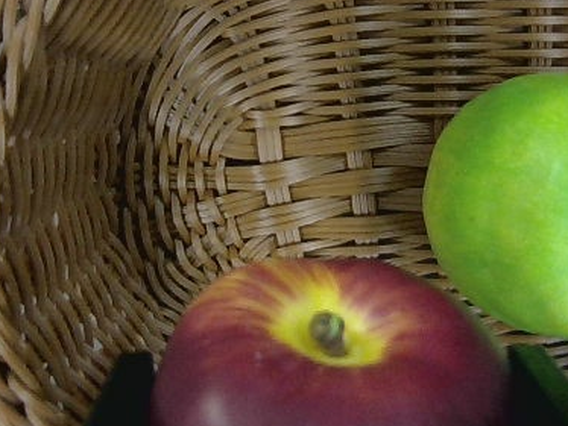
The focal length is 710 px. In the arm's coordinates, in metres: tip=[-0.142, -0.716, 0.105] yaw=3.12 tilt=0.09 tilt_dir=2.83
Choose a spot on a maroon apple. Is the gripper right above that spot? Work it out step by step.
Maroon apple: at (325, 393)
Spot straight below the gripper: (287, 249)
Gap right in the picture ~ -0.005 m (measured parallel to the ground, though from here the point appears right of the landing spot)
Gap up in the picture ~ 0.016 m (measured parallel to the ground, though from here the point appears below the landing spot)
Picture right, in the arm's axes = (cos(yaw), sin(yaw)) = (cos(3.12), sin(3.12)) = (-1.000, 0.022)
Picture up, in the arm's axes = (-sin(yaw), cos(yaw)) = (-0.022, -1.000)
Move = gap right * picture right + gap up * picture up = -0.005 * (-1.000, 0.022) + 0.016 * (-0.022, -1.000) = (0.005, -0.016) m
Goal = tip + move = (-0.142, -0.716) + (0.005, -0.016) = (-0.137, -0.732) m
Distance to move = sqrt(0.005**2 + (-0.016)**2) = 0.017 m
Lined up (within 0.02 m)? 0.017 < 0.02, so yes
